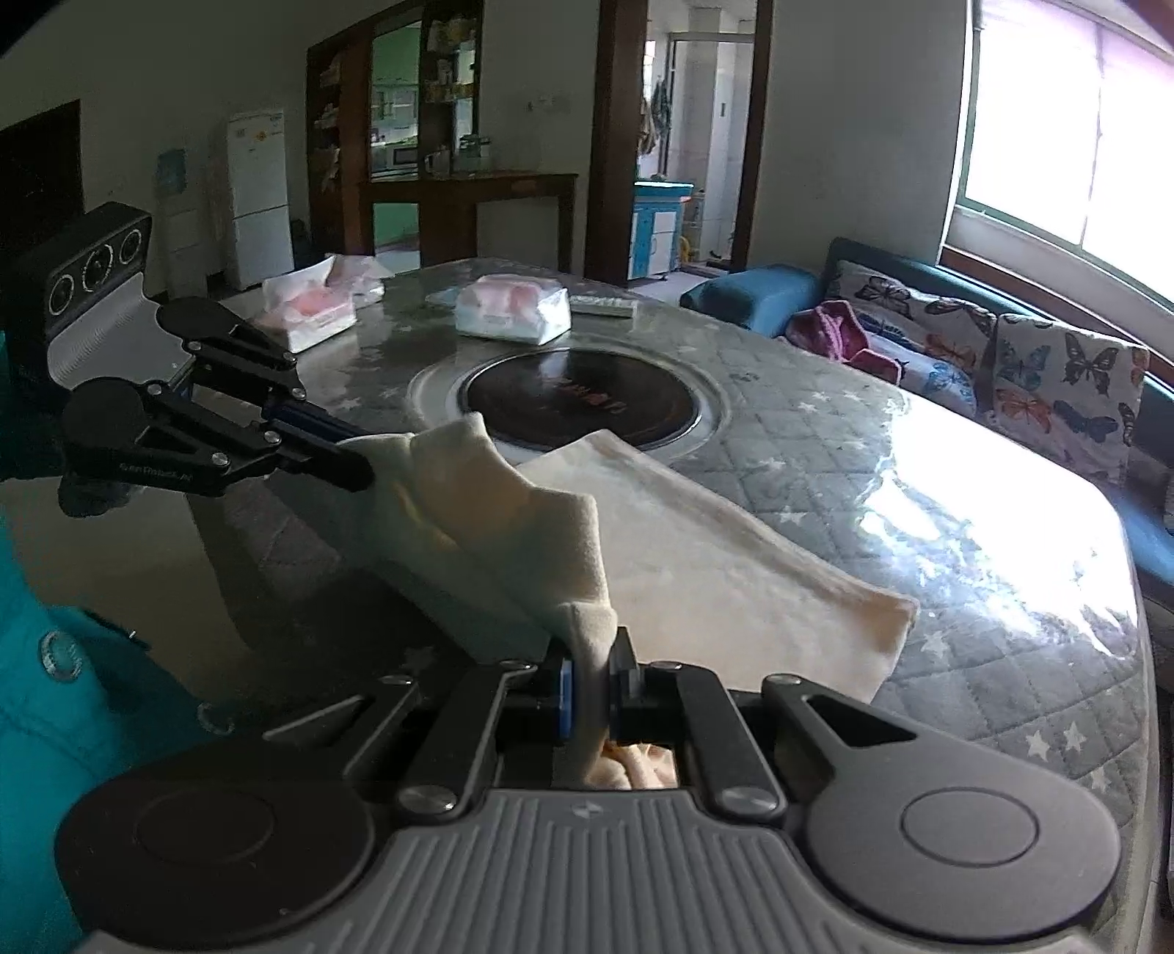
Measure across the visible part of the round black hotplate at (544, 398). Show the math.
Actual span ≈ 24.2 cm
Edges: (459, 399), (695, 398)
Span in the image = √((695 - 459)² + (399 - 398)²) = 236 px
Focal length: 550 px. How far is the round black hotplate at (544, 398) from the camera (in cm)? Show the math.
Distance from the camera = focal length · actual span / span in the image = 550 · 24.2 / 236 = 56.4 cm
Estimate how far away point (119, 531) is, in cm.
34.3
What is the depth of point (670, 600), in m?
0.318
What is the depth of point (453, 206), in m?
2.726
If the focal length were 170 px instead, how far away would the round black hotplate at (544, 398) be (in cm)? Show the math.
Distance from the camera = focal length · actual span / span in the image = 170 · 24.2 / 236 = 17.4 cm
